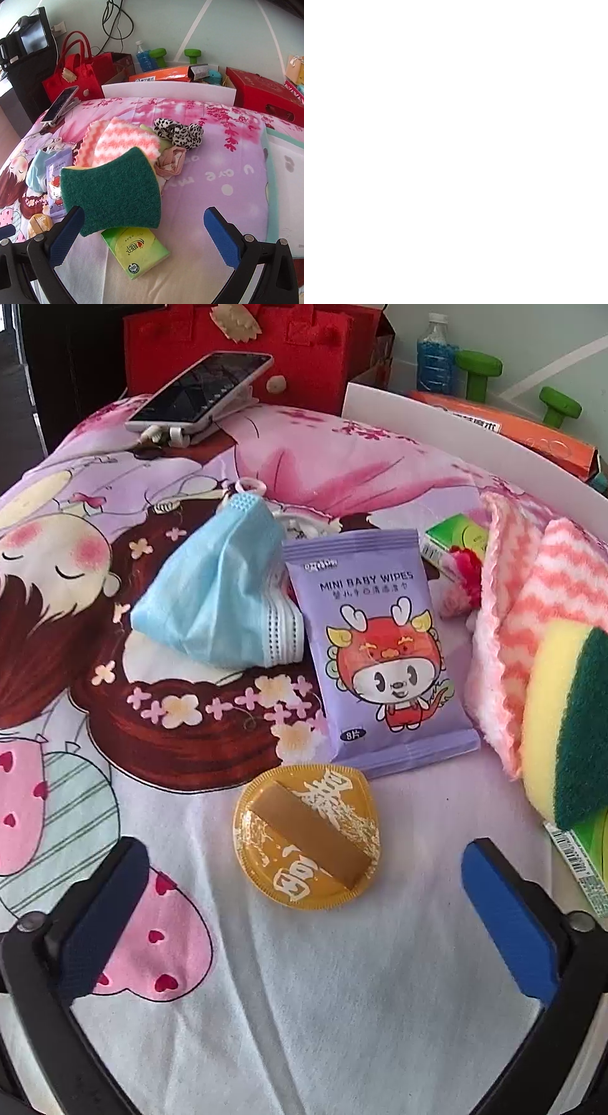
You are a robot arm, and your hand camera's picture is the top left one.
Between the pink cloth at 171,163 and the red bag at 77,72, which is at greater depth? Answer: the red bag
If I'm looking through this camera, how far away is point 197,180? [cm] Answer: ~19 centimeters
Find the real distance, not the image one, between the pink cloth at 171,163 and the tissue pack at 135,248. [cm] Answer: ~11 centimeters
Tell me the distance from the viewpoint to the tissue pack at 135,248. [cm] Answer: ~12 centimeters
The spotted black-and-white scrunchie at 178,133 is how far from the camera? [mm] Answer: ~190 millimeters
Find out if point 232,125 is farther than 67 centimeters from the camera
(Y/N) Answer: N
